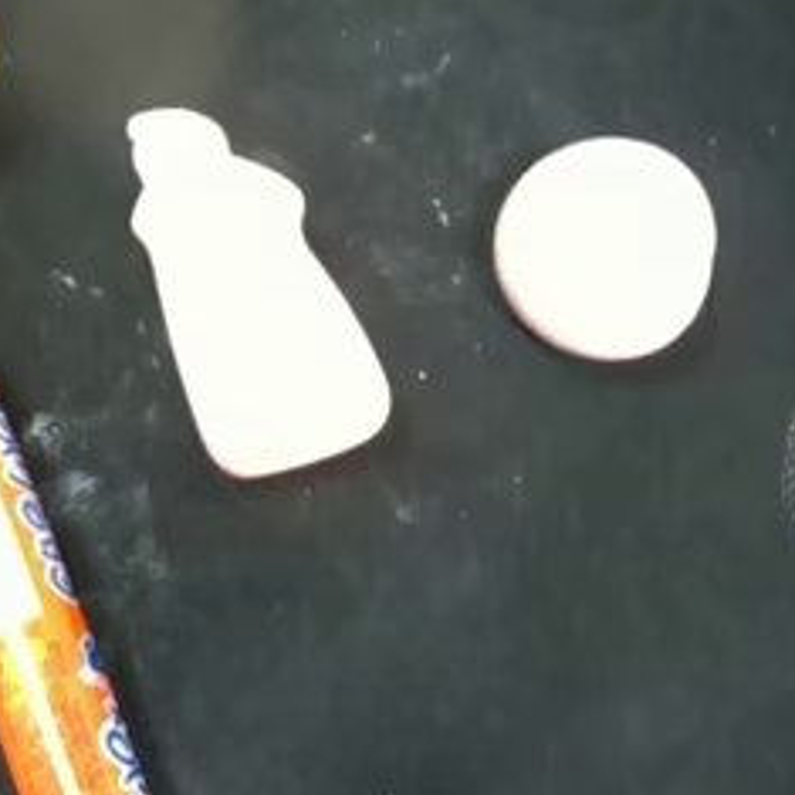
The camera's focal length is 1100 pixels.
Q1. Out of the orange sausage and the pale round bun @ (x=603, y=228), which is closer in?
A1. the orange sausage

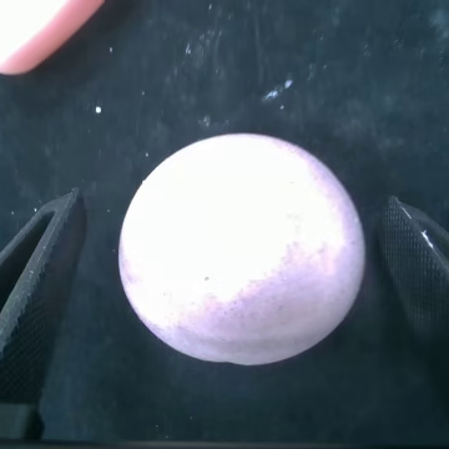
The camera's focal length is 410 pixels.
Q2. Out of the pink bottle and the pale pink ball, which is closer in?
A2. the pale pink ball

